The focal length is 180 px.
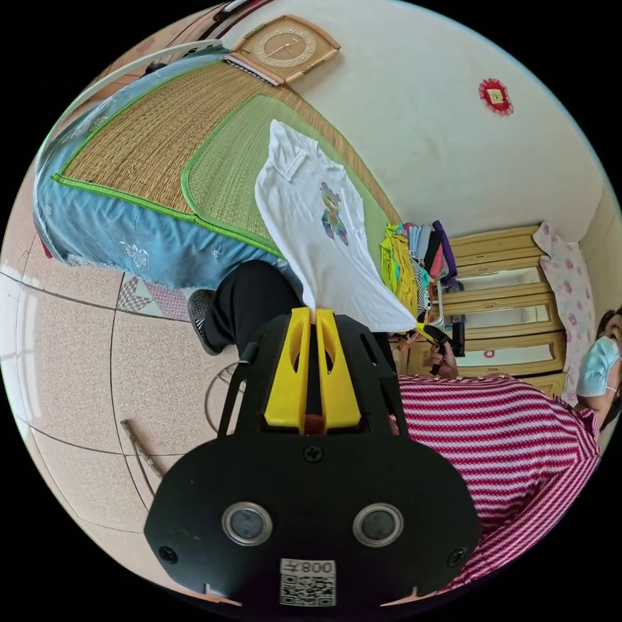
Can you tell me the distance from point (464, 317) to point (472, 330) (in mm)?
177

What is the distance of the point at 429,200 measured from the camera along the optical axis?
4.014 feet

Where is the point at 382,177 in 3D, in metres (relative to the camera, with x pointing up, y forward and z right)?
(1.082, 1.101, 0.533)

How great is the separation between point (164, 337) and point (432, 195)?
2.117 metres

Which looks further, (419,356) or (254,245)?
(419,356)

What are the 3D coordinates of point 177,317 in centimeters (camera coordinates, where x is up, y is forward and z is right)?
(-0.4, 72.0, -64.6)

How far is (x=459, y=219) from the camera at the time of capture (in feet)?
4.421

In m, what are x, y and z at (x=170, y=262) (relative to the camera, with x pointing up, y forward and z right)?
(0.127, 0.334, -0.334)

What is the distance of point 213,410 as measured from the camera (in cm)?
80.5

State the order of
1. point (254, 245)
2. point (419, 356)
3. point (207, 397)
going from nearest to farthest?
point (254, 245)
point (207, 397)
point (419, 356)

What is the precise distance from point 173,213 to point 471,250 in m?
2.379

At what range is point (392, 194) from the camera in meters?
1.261

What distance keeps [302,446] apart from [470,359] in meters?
2.056

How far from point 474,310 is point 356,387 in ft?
6.855

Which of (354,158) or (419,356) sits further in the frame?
(419,356)

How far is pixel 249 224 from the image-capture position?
35.4cm

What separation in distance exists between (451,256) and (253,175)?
5.715ft

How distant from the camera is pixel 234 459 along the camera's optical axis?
43 millimetres

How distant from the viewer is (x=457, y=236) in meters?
1.603

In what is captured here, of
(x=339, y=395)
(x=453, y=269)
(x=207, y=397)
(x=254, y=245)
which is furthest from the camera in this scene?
(x=453, y=269)

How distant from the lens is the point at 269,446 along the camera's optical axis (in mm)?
48

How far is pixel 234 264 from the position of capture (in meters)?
0.414
